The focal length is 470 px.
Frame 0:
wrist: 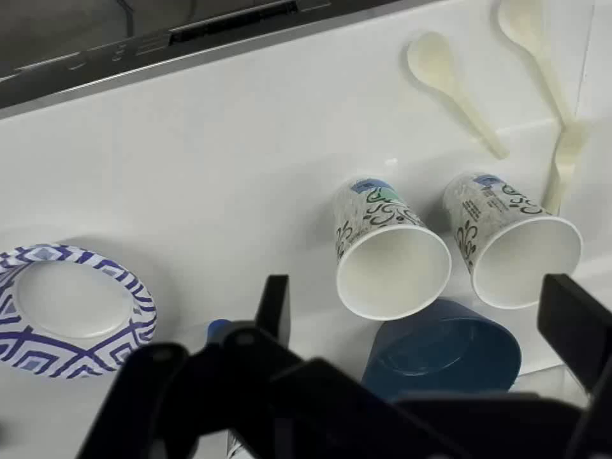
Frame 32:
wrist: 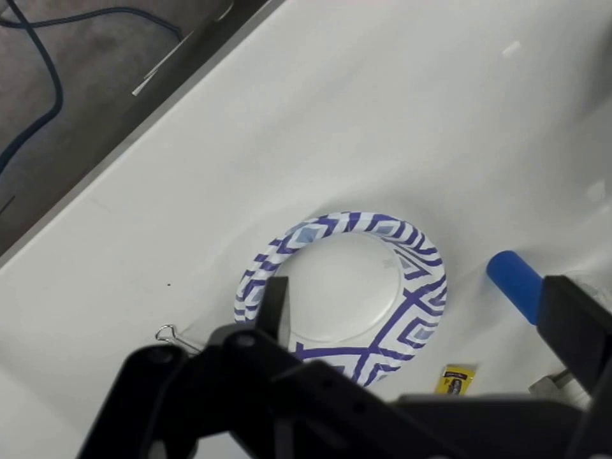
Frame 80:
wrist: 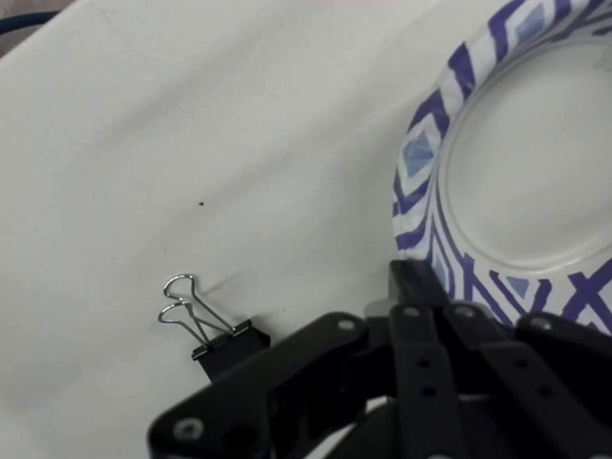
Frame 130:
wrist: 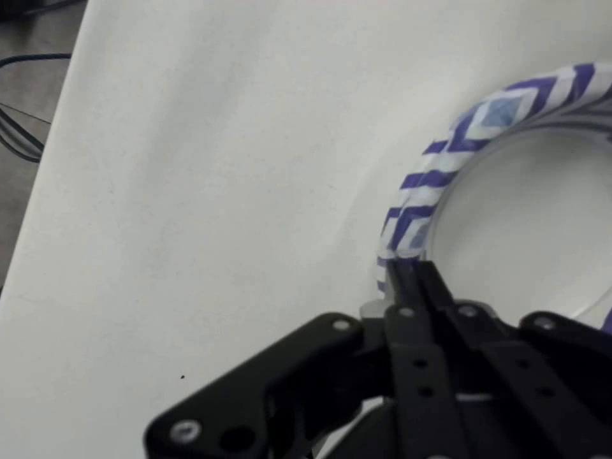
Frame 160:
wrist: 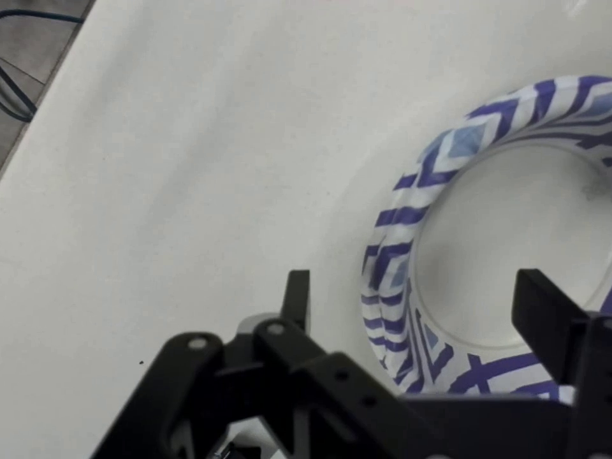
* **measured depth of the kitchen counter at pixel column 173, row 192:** 19.0 centimetres.
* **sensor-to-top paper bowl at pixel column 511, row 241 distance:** 21.4 centimetres.
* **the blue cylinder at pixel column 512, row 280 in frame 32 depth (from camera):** 35.1 centimetres.
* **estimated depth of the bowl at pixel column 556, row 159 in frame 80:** 19.3 centimetres.
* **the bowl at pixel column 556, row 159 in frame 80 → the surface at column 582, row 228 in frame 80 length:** 3.7 centimetres.
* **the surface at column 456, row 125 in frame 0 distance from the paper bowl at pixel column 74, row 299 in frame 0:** 39.6 centimetres.
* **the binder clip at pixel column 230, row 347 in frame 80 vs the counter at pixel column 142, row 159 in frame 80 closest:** The counter.
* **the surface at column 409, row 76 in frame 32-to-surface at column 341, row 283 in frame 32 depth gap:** 6.3 centimetres.
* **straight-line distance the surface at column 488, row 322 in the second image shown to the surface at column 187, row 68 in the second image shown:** 32.4 centimetres.
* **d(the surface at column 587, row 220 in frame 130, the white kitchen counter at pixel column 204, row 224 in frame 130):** 17.5 centimetres.
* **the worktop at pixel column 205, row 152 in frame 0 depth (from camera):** 40.3 centimetres.
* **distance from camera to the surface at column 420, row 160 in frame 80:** 14.5 centimetres.
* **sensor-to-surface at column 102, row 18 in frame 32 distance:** 103.8 centimetres.
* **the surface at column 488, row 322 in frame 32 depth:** 41.3 centimetres.
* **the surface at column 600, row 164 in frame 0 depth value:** 44.8 centimetres.
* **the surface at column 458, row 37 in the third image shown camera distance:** 17.6 centimetres.
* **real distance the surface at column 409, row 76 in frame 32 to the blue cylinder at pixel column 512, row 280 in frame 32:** 17.5 centimetres.
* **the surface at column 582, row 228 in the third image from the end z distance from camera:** 20.5 centimetres.
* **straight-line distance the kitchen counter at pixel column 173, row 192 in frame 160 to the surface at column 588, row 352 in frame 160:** 15.2 centimetres.
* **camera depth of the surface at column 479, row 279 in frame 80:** 20.2 centimetres.
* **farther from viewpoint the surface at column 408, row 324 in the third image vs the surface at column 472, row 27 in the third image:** The surface at column 472, row 27 in the third image.
